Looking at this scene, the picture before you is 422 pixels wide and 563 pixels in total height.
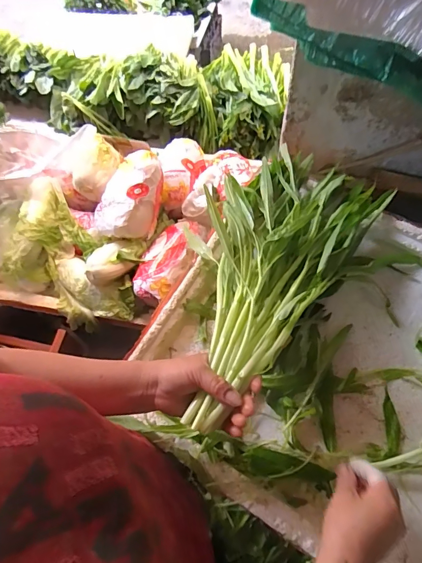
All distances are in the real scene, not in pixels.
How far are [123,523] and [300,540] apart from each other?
0.308 m

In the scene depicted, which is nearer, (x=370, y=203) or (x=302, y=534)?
(x=302, y=534)

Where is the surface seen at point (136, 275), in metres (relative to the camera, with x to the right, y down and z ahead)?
(-0.141, -0.011, 0.743)

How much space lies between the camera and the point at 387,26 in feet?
0.999

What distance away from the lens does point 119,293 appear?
2.477ft

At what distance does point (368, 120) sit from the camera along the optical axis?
0.595 meters

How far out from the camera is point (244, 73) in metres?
1.078

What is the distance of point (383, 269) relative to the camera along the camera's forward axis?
22.33 inches

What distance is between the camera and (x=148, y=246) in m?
0.775

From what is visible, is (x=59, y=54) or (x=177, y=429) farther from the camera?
(x=59, y=54)

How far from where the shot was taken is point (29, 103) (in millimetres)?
1192

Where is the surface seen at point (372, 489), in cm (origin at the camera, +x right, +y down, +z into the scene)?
(16.1, 20.6, 38.8)

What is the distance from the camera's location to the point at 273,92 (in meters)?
1.079

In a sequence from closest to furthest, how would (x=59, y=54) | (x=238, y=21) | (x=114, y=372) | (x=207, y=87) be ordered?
1. (x=114, y=372)
2. (x=207, y=87)
3. (x=59, y=54)
4. (x=238, y=21)

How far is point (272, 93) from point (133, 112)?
0.387m

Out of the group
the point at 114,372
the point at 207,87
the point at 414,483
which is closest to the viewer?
the point at 114,372

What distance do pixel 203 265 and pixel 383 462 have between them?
343 millimetres

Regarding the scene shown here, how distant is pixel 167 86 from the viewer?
106.6 cm

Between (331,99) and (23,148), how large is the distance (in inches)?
24.02

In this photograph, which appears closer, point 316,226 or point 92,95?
point 316,226

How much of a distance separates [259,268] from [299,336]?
0.135 meters

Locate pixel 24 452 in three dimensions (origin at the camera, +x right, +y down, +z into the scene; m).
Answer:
(-0.102, 0.093, 0.213)

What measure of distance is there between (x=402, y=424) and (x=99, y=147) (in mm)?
714
